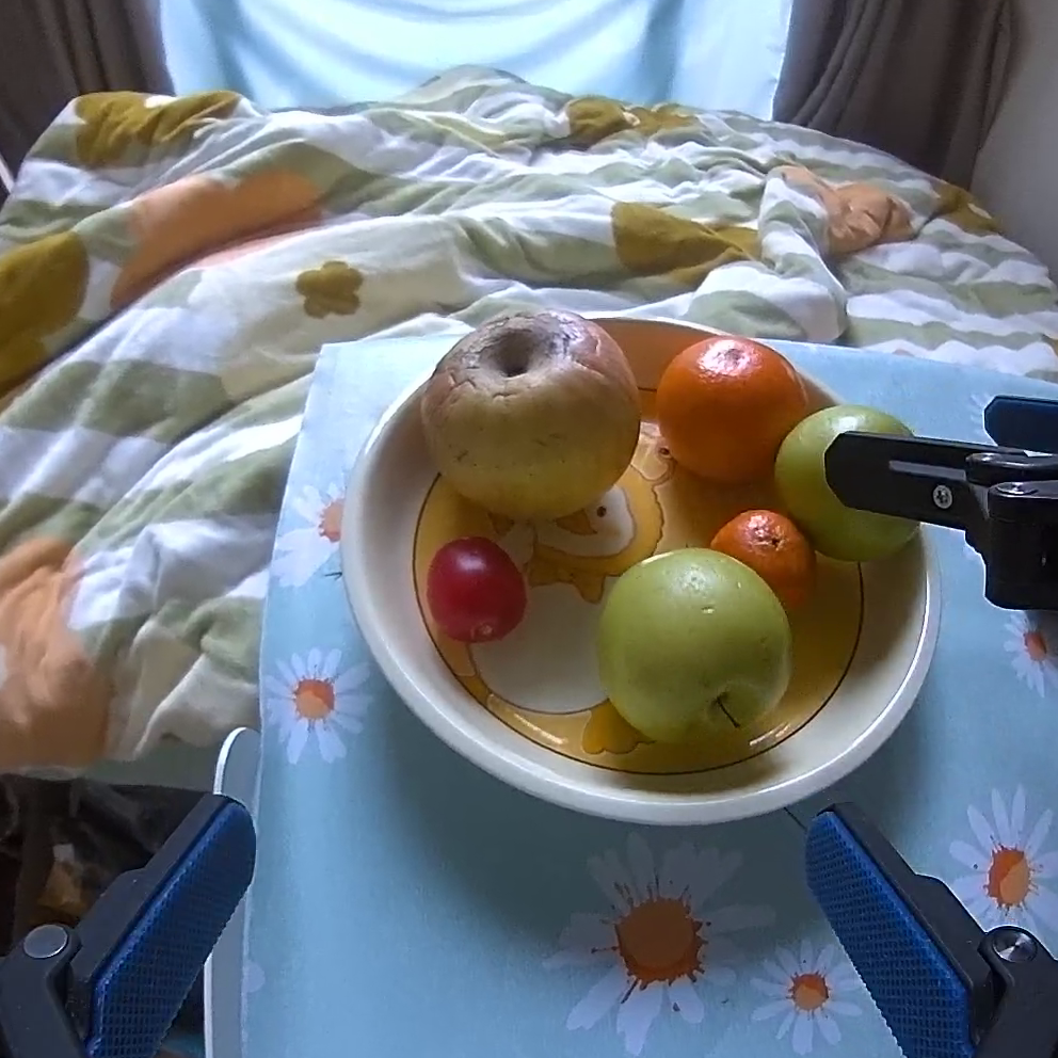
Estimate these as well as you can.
[request] If someone at the camera is told to take the leftmost of the two, which do they pick, the red cherry tomato located at (x=475, y=591) or the green apple located at (x=694, y=639)?
[reply] The red cherry tomato
[request] Does moving the green apple located at (x=694, y=639) a short way to the right in the image take it farther from the red cherry tomato located at (x=475, y=591)?
[reply] Yes
[request] Splitting the image down the middle, would the left piece hold more or less of the mandarin located at (x=730, y=398) than the right piece?
[reply] Less
[request] Between the mandarin located at (x=730, y=398) and the image centre, which has the larger pixel x-coordinate, the centre or the object?
[reply] The object
